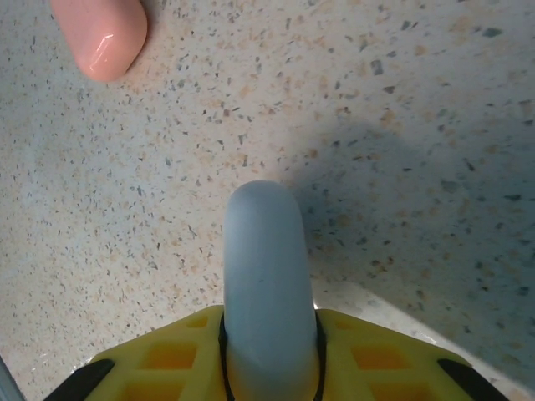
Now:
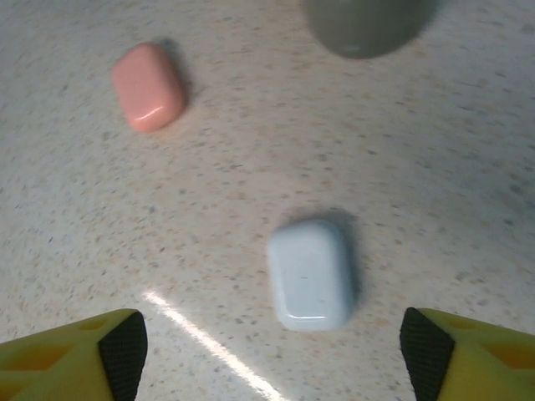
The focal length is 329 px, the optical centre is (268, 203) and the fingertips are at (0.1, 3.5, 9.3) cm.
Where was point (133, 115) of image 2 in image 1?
[88, 59]
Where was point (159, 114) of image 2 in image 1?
[112, 48]
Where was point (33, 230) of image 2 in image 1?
[44, 222]
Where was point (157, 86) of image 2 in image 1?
[100, 4]
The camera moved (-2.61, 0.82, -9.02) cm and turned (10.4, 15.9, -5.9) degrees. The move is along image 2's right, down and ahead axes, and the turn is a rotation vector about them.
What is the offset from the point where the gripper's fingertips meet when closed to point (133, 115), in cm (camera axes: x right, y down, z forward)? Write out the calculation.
Same point in image 1: (88, 59)
Lens distortion: small
With the camera's turn undone = (88, 59) rotated by (-10.4, -15.9, 5.9) degrees = (-18, 79)
Parallax in x = -18 − 133 = -151 px
Pixels from centre = -18 − 268 = -286 px
Depth = (focal length × move right − pixels from centre × move ahead) / parallax = (329 × (-2.61) − (-286) × (-9.02)) / (-151) = (-858.69 − 2579.72) / (-151) = -3438.41 / (-151) = 22.8 cm
Right of the camera ≈ -9.5 cm
Down from the camera ≈ -6.2 cm
Offset = (right, down, depth) − fingertips = (-9.5, -6.2, 22.8) − (0.1, 3.5, 9.3) = (-9.6, -9.7, 13.5) cm
Between the fingers? no
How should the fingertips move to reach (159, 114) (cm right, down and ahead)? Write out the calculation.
Same point in image 1: (112, 48)
Lens distortion: small
With the camera's turn undone = (112, 48) rotated by (-10.4, -15.9, 5.9) degrees = (16, 74)
Parallax in x = 16 − 159 = -143 px
Pixels from centre = 16 − 268 = -252 px
Depth = (focal length × move right − pixels from centre × move ahead) / parallax = (329 × (-2.61) − (-252) × (-9.02)) / (-143) = (-858.69 − 2273.04) / (-143) = -3131.73 / (-143) = 21.9 cm
Right of the camera = (x − centre x) × depth / focal length = (159 − 268) × 21.9 / 329 = -7.3 cm
Down from the camera = (y − centre y) × depth / focal length = (114 − 203) × 21.9 / 329 = -5.9 cm
Offset = (right, down, depth) − fingertips = (-7.3, -5.9, 21.9) − (0.1, 3.5, 9.3) = (-7.4, -9.4, 12.6) cm
Between the fingers? no
